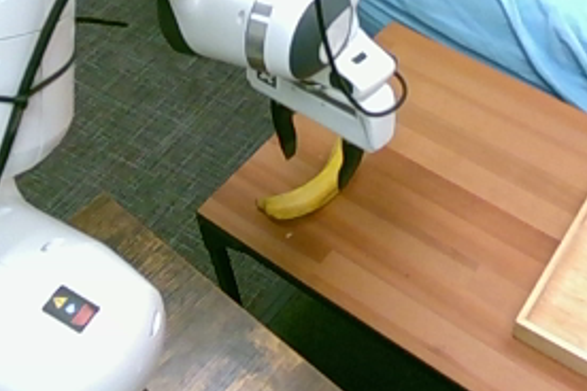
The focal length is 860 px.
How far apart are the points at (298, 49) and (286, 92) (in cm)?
21.9
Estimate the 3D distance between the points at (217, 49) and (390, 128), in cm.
23.4
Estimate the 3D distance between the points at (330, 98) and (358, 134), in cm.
5.2
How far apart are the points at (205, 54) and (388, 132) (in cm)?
23.5
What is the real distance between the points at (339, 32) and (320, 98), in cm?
15.8
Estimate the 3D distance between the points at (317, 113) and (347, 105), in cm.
5.2
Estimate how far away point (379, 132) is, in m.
0.956
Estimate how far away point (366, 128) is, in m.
0.957
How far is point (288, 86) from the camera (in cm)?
101.0
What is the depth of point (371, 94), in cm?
93.6
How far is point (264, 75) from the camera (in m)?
1.028
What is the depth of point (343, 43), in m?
0.863
